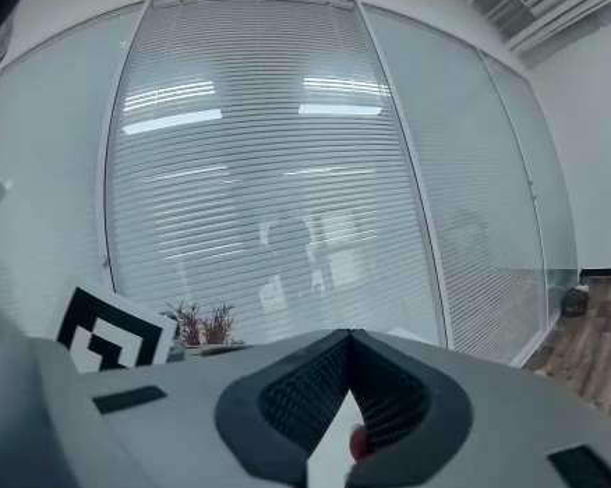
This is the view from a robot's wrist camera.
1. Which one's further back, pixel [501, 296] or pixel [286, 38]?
Pixel [501, 296] is further.
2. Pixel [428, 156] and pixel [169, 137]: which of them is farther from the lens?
Pixel [428, 156] is the more distant one.
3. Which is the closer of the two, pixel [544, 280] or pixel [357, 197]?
That's pixel [357, 197].
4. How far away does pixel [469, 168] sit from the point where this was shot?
778 millimetres.
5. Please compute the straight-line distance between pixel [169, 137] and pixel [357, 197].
That's roughly 662 millimetres.
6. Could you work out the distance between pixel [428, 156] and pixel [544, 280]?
About 1307 millimetres apart.
